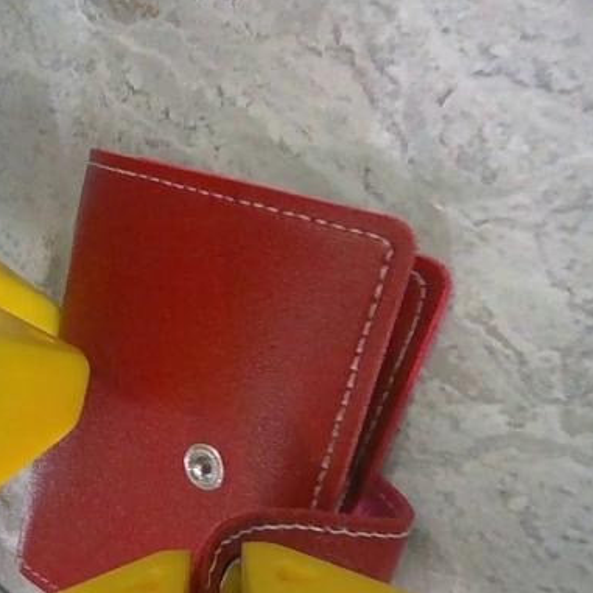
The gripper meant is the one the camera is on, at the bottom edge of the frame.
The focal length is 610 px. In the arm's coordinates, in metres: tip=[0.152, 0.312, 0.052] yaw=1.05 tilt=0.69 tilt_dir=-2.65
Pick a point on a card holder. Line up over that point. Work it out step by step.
Card holder: pixel (256, 324)
Spot straight below the gripper: (217, 574)
Error right in the image ≈ -0.003 m
Error up in the image ≈ 0.037 m
Image right, in the arm's axes = (cos(yaw), sin(yaw)) = (cos(1.05), sin(1.05)) = (0.498, 0.867)
Image up, in the arm's axes = (-sin(yaw), cos(yaw)) = (-0.867, 0.498)
Move = error right × image right + error up × image up = -0.003 × (0.498, 0.867) + 0.037 × (-0.867, 0.498) = (-0.034, 0.016) m
New position = tip + move = (0.152, 0.312) + (-0.034, 0.016) = (0.118, 0.328) m
Distance to move = √((-0.034)² + 0.016²) = 0.038 m
Lined up already (within 0.02 m)? 0.038 ≥ 0.02, so no
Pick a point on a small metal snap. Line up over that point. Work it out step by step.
Small metal snap: pixel (203, 461)
Spot straight below the gripper: (217, 574)
Error right in the image ≈ -0.015 m
Error up in the image ≈ 0.011 m
Image right, in the arm's axes = (cos(yaw), sin(yaw)) = (cos(1.05), sin(1.05)) = (0.498, 0.867)
Image up, in the arm's axes = (-sin(yaw), cos(yaw)) = (-0.867, 0.498)
Move = error right × image right + error up × image up = -0.015 × (0.498, 0.867) + 0.011 × (-0.867, 0.498) = (-0.017, -0.008) m
New position = tip + move = (0.152, 0.312) + (-0.017, -0.008) = (0.135, 0.304) m
Distance to move = √((-0.017)² + (-0.008)²) = 0.019 m
Lined up already (within 0.02 m)? 0.019 < 0.02, so yes
